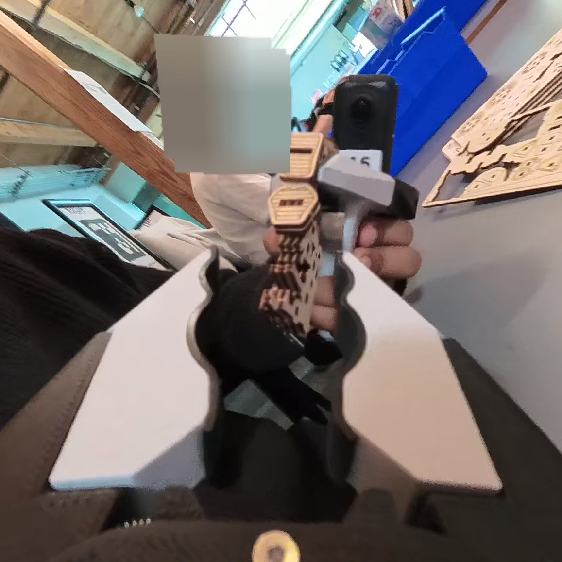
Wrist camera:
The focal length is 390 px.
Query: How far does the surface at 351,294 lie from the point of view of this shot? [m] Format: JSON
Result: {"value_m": 0.107}
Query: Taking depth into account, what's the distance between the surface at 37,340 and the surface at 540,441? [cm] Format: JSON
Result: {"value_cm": 30.7}
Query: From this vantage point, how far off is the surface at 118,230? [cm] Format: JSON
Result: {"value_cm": 106.4}
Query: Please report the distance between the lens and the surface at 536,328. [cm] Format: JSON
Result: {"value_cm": 19.3}
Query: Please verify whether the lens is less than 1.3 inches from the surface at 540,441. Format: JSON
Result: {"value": false}
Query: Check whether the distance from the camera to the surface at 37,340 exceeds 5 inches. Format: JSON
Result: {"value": true}
